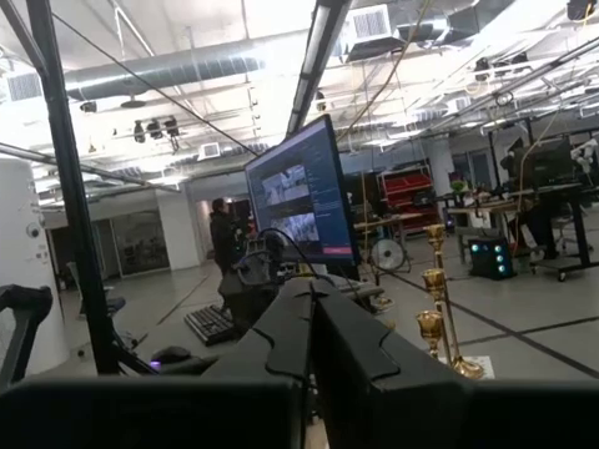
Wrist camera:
**Question:** How far is pixel (382, 221) from me, looking through this camera? [cm] Number only.
**Answer:** 599

**Question:** From the viewpoint of this shot, is pixel (167, 134) under 300 cm away? (yes/no)
**Answer:** No

**Question:** Can you tell how far pixel (580, 351) is from the camera? [cm] Number only.
**Answer:** 290

**Question:** Give an estimate of the distance between pixel (452, 18) and pixel (167, 134). [cm] Number only.
**Answer:** 367

**Question:** Estimate depth: pixel (270, 136). [cm] Number only.
**Answer:** 555

**Question:** Calculate the distance from pixel (464, 120) to pixel (382, 221). [cm] Number only.
**Answer:** 182

